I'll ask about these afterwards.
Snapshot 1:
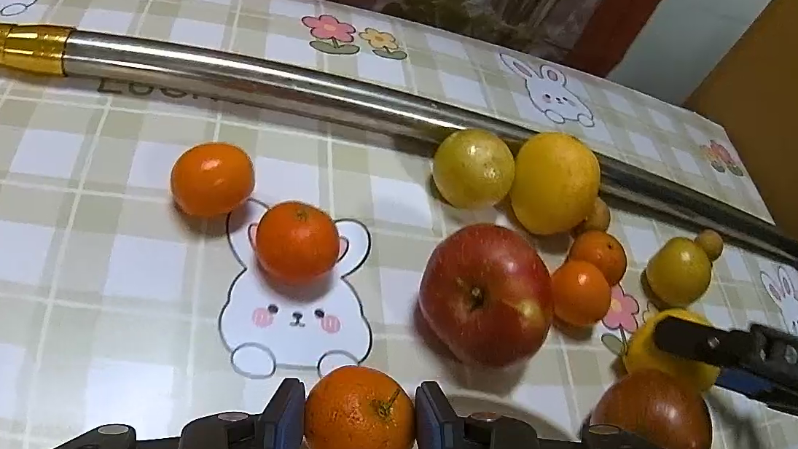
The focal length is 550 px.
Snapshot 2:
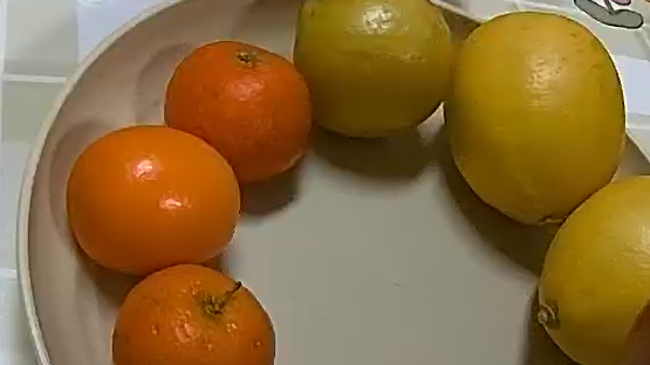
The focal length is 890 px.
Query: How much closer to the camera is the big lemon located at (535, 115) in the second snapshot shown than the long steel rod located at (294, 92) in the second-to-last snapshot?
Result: 72 millimetres
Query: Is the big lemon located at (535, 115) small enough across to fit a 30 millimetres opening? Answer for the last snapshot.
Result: no
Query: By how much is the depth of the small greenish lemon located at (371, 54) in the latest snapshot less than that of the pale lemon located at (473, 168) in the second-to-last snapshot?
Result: 66 millimetres
